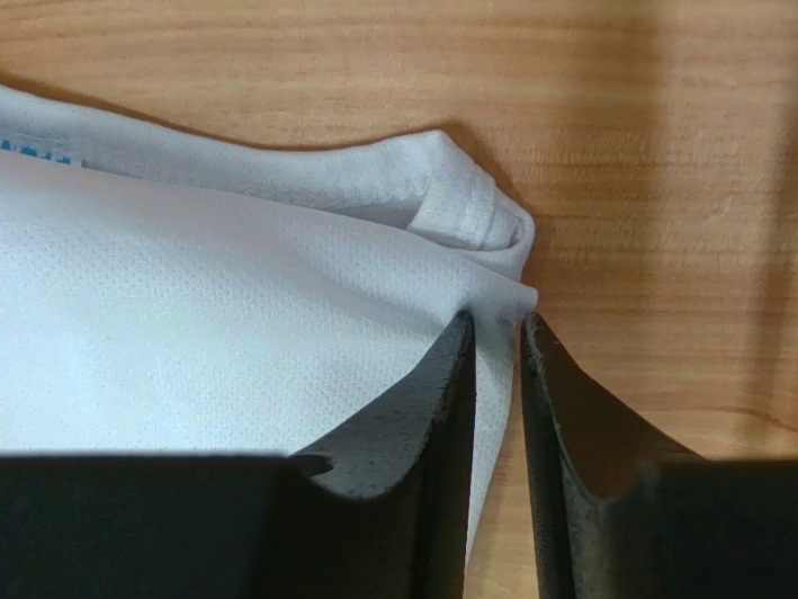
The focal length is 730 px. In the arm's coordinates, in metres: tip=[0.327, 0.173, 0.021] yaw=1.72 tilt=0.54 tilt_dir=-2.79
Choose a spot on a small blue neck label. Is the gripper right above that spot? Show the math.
Small blue neck label: pixel (25, 148)
Where the gripper would land: (502, 321)
Error right in the picture ≈ -0.102 m
Error up in the picture ≈ 0.035 m
Picture right, in the arm's axes = (cos(yaw), sin(yaw)) = (cos(1.72), sin(1.72)) = (-0.149, 0.989)
Picture up, in the arm's axes = (-sin(yaw), cos(yaw)) = (-0.989, -0.149)
Move = error right × picture right + error up × picture up = -0.102 × (-0.149, 0.989) + 0.035 × (-0.989, -0.149) = (-0.019, -0.106) m
Target = tip + move = (0.327, 0.173) + (-0.019, -0.106) = (0.308, 0.067) m
Distance to move = √((-0.019)² + (-0.106)²) = 0.108 m
Lined up (within 0.02 m)? 0.108 ≥ 0.02, so no
